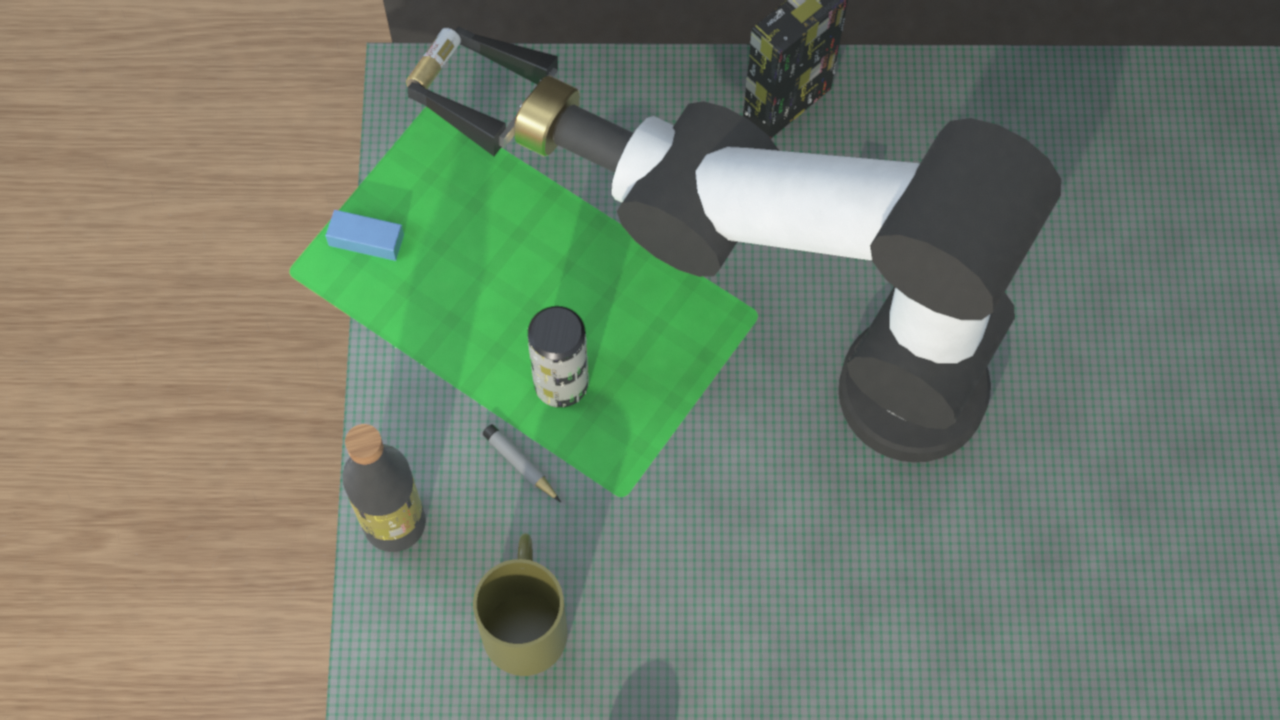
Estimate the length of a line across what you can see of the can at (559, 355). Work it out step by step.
Real size ≈ 5.2 cm
Opposite edges: (530, 358), (586, 354)
Size in the image = √((586 - 530)² + (358 - 354)²) = 56 px
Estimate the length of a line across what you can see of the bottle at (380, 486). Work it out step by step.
Real size ≈ 5.7 cm
Opposite edges: (349, 497), (412, 477)
Size in the image = √((412 - 349)² + (497 - 477)²) = 66 px
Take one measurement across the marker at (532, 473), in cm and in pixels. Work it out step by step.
Real size ≈ 10.1 cm
Opposite edges: (486, 427), (560, 501)
Size in the image = √((560 - 486)² + (501 - 427)²) = 105 px
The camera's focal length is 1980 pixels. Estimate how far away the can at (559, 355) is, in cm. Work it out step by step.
Distance = focal length · real size / size in the image = 1980 · 5.2 / 56 = 183.9 cm
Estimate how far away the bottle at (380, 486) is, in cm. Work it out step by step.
Distance = focal length · real size / size in the image = 1980 · 5.7 / 66 = 171.0 cm
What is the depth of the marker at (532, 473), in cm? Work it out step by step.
Distance = focal length · real size / size in the image = 1980 · 10.1 / 105 = 190.5 cm
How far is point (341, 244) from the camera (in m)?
1.959
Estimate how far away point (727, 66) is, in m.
2.048
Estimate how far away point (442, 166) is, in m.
2.004
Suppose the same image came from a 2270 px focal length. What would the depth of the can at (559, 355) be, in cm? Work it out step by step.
Distance = focal length · real size / size in the image = 2270 · 5.2 / 56 = 210.8 cm
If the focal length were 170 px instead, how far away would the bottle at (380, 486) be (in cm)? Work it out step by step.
Distance = focal length · real size / size in the image = 170 · 5.7 / 66 = 14.7 cm
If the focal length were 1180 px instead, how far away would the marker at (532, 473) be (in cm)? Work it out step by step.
Distance = focal length · real size / size in the image = 1180 · 10.1 / 105 = 113.5 cm
